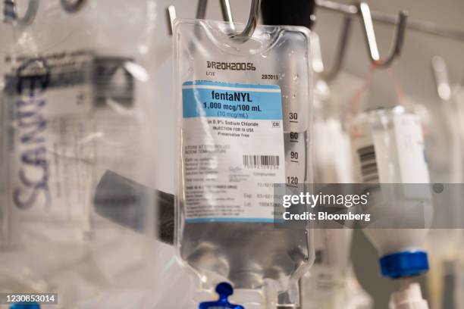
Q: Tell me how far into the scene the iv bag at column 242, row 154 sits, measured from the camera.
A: 0.487 metres.
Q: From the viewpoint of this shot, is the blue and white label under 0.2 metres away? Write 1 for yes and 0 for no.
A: 0
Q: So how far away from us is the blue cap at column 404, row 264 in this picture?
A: 0.569 metres.
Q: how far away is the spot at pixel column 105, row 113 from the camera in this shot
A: 0.624 metres.
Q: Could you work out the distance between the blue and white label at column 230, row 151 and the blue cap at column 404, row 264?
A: 0.158 metres.
